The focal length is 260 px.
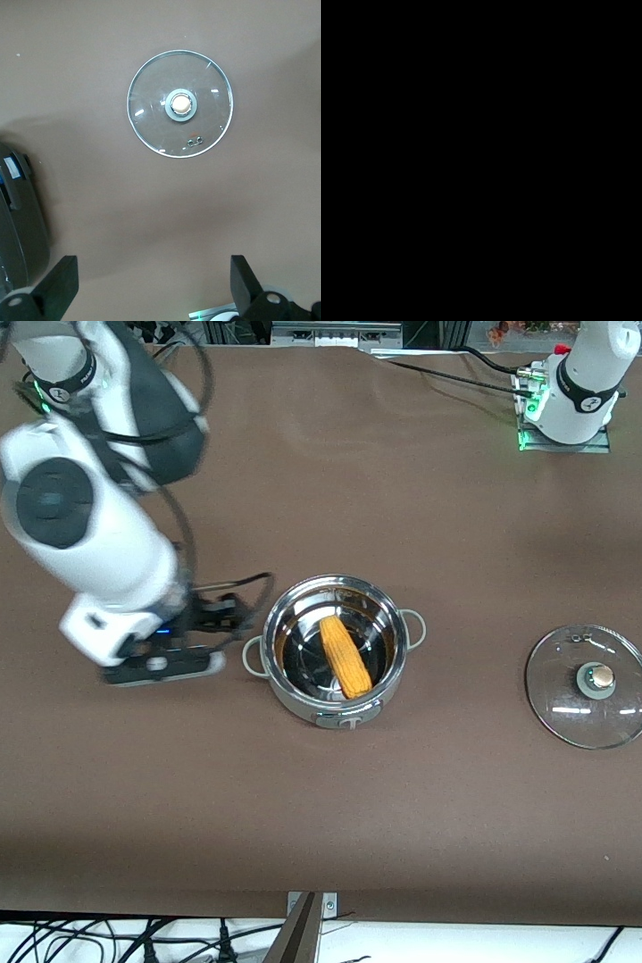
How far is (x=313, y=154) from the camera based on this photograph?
59.1cm

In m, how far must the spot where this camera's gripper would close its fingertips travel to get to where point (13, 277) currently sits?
0.429

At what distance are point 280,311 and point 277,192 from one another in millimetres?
563

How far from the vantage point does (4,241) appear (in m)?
0.465

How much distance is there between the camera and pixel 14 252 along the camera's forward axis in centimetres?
47.7

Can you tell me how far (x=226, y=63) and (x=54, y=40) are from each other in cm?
38.7

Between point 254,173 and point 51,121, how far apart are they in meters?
0.487

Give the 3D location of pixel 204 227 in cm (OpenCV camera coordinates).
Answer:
(10.7, 16.3, 62.4)

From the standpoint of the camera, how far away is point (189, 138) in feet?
1.969

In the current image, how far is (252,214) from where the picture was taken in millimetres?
615

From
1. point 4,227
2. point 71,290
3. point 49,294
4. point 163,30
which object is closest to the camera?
point 49,294

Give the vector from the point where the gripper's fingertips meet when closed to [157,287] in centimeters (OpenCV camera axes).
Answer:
(-0.4, 25.7, 48.4)

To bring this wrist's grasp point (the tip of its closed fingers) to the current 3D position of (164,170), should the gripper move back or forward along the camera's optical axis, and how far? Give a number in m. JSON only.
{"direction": "forward", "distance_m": 0.448}

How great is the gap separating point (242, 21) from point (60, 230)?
25.37 inches

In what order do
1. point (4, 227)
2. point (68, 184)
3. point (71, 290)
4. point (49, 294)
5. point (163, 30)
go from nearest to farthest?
point (49, 294)
point (71, 290)
point (4, 227)
point (163, 30)
point (68, 184)

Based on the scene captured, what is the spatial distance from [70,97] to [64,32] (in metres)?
0.141

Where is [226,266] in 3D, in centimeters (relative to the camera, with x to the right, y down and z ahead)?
(16.6, 26.4, 63.3)

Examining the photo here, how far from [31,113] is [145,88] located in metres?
0.269

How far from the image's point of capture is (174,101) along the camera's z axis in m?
0.539

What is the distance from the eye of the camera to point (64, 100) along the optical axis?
1.971ft

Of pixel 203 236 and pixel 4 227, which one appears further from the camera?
pixel 203 236

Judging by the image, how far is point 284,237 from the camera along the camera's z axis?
2.028ft

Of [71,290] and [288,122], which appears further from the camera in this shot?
[288,122]

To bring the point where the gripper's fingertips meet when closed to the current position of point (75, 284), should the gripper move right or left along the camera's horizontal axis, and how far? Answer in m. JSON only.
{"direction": "left", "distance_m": 0.045}

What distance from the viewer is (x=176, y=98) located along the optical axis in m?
0.538

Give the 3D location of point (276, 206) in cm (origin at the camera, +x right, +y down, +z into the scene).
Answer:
(28.0, 11.2, 61.0)

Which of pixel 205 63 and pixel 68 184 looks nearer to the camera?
pixel 205 63
